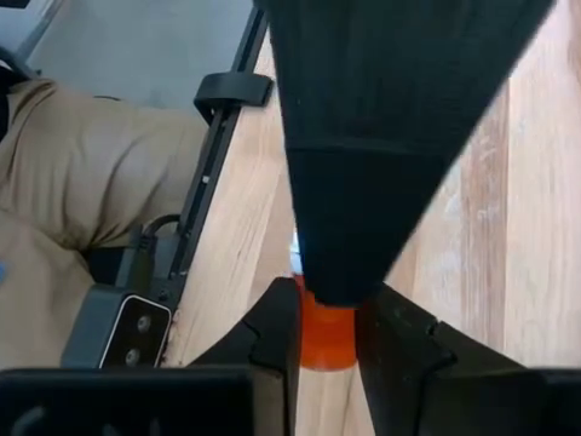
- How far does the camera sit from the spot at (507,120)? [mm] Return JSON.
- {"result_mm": 246}
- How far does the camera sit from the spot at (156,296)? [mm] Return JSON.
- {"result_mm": 250}
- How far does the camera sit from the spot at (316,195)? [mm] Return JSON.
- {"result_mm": 64}
